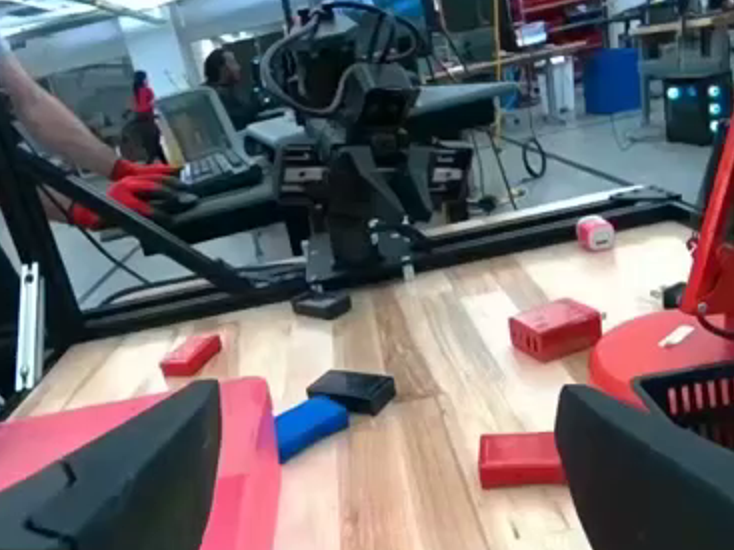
**Question:** Reading the photo as a north-up map, which of the red block seen at x=555, y=329 or the blue block seen at x=315, y=419 would you reach first when walking in from its southern edge?
**Answer:** the blue block

**Question:** Suppose a detector swapped the horizontal pixel positions of the blue block seen at x=315, y=419 and the red block seen at x=555, y=329, with x growing rightward. Would the x-value it gives the blue block seen at x=315, y=419 be too small or too large?
**Answer:** too large

**Question:** For the red block seen at x=555, y=329 to stay on its side of the gripper but get farther away, must it move left or right in the camera's view?
**Answer:** right

